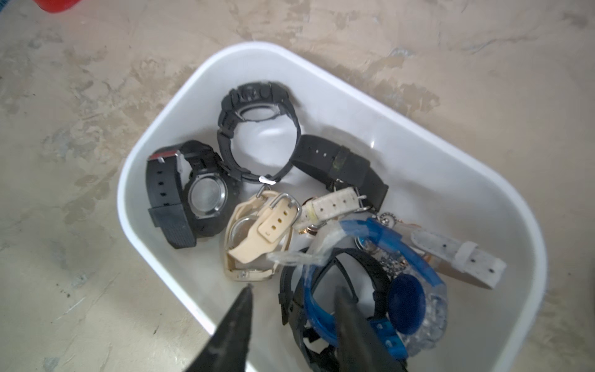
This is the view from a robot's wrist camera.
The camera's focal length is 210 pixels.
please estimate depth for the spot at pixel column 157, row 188 13.9 centimeters
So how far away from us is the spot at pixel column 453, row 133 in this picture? 19.3 centimeters
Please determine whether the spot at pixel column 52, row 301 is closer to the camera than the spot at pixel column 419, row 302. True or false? false
